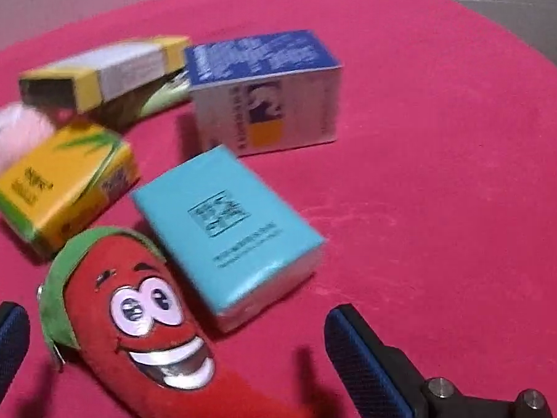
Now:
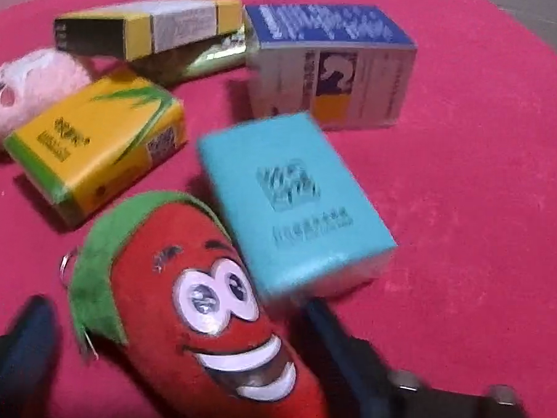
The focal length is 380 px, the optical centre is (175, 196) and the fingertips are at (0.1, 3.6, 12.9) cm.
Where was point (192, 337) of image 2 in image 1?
[123, 339]
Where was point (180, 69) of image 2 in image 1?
[136, 109]
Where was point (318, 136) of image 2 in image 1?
[239, 167]
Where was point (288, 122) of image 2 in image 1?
[211, 159]
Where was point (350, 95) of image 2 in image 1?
[282, 119]
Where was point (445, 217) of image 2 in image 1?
[383, 219]
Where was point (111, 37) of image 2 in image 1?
[64, 94]
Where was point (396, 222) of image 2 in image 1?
[330, 231]
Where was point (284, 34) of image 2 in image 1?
[212, 73]
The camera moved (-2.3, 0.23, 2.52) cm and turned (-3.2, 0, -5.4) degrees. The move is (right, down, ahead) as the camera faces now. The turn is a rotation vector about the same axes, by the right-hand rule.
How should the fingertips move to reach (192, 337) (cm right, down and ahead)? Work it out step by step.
In image 1: (123, 339)
Lens distortion: small
Corrected for the turn = (123, 339) rotated by (3.2, 0, 5.4) degrees = (112, 310)
Shift in x = 112 - 192 = -80 px
Pixels from centre = 112 - 175 = -63 px
Depth = (focal length · move right - pixels from centre · move ahead) / shift = (380 · (-2.3) - (-63) · 2.52) / (-80) = (-874 - (-158.76)) / (-80) = -715.24 / (-80) = 8.9 cm
Right of the camera ≈ 0.4 cm
Down from the camera ≈ 3.5 cm
From the fingertips = (right, down, depth) - fingertips = (0.4, 3.5, 8.9) - (0.1, 3.6, 12.9) = (0.3, -0.1, -4.0) cm
Is that point where the fingertips would close? maybe
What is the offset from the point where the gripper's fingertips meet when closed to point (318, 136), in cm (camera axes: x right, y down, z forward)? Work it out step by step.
In image 1: (239, 167)
Lens distortion: too large to triangulate
Depth by eye ≈ 13.8 cm
Right of the camera ≈ 5.5 cm
Down from the camera ≈ -2.3 cm
From the fingertips = (right, down, depth) - fingertips = (5.5, -2.3, 13.8) - (0.1, 3.6, 12.9) = (5.4, -5.9, 0.9) cm
Is that point where the fingertips would close? no
